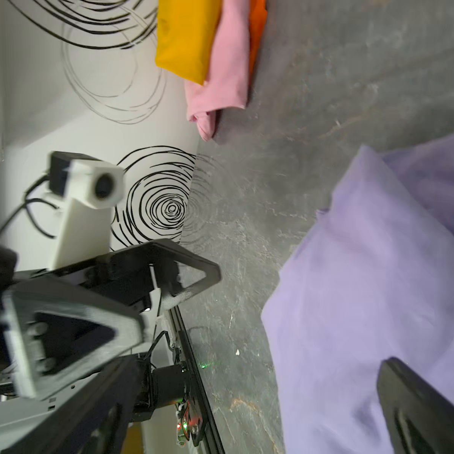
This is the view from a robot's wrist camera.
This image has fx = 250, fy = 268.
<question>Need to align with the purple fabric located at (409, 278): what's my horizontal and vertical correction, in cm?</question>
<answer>right 7.6, up 0.9</answer>
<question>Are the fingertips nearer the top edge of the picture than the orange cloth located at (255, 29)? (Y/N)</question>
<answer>N.</answer>
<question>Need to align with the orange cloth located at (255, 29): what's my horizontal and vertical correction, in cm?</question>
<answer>left 0.6, up 16.2</answer>
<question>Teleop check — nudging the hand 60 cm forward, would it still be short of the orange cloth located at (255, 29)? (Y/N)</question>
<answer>N.</answer>
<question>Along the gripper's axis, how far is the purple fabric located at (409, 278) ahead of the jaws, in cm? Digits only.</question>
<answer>4.2</answer>
